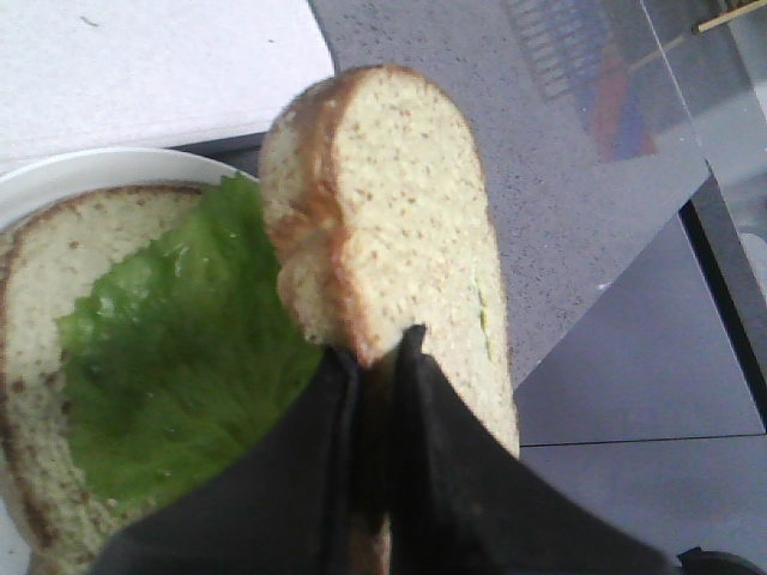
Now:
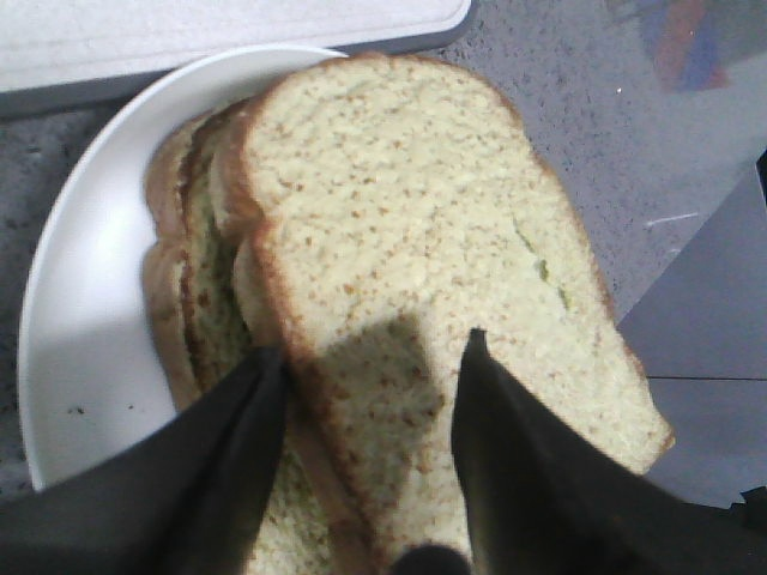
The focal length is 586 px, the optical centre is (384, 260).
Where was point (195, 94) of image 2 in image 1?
[21, 196]
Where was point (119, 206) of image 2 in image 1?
out of view
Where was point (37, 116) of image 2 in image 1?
out of view
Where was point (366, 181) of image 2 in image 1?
moved
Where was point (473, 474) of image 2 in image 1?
on the gripper
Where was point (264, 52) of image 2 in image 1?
[95, 155]
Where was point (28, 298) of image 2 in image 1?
out of view
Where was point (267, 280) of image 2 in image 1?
moved
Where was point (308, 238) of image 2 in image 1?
moved
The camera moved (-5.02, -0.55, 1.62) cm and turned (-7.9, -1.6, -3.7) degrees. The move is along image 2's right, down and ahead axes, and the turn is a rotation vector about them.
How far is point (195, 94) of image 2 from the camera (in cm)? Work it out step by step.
Same point in image 1: (21, 196)
Lens distortion: small
With the camera's turn undone = (21, 196) rotated by (7.9, 1.6, 3.7) degrees = (41, 91)
Shift in x = 41 - 195 = -154 px
Pixels from centre = 41 - 384 = -343 px
Depth = (focal length * move right - pixels from centre * move ahead) / shift = (586 * (-5.02) - (-343) * 1.62) / (-154) = (-2941.72 - (-555.66)) / (-154) = -2386.06 / (-154) = 15.5 cm
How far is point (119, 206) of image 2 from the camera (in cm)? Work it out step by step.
Same point in image 1: out of view, so can't triangulate
Depth by eye ≈ 14.9 cm
